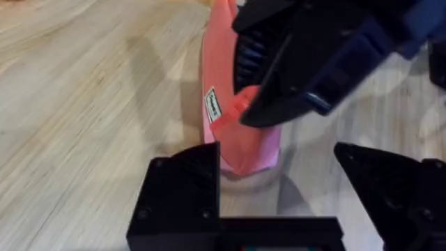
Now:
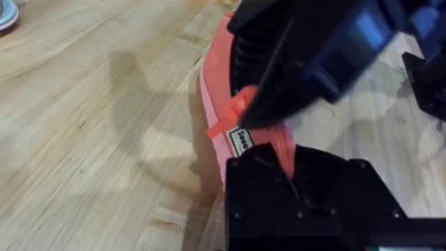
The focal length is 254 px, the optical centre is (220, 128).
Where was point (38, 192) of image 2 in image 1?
[67, 133]
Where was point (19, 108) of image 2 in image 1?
[50, 63]
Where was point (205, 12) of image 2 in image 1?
out of view
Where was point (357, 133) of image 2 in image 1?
[355, 103]
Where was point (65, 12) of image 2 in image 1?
out of view
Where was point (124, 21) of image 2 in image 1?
out of view
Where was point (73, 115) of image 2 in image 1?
[94, 71]
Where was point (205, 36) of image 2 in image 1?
out of view
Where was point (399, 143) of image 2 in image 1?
[397, 115]
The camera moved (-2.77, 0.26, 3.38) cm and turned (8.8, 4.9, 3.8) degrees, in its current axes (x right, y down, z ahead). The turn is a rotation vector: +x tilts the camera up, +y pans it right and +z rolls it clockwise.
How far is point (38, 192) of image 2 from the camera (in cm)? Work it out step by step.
Same point in image 1: (67, 133)
Lens distortion: small
With the camera's turn undone = (67, 133) rotated by (-8.8, -4.9, -3.8) degrees = (34, 186)
Parallax in y = 186 - 192 = -6 px, too small to triangulate
Depth by eye ~ 19.8 cm
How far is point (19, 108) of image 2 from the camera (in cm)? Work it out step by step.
Same point in image 1: (50, 63)
Lens distortion: small
With the camera's turn undone = (50, 63) rotated by (-8.8, -4.9, -3.8) degrees = (18, 113)
Parallax in y = 113 - 108 = 5 px, too small to triangulate
Depth by eye ~ 23.6 cm
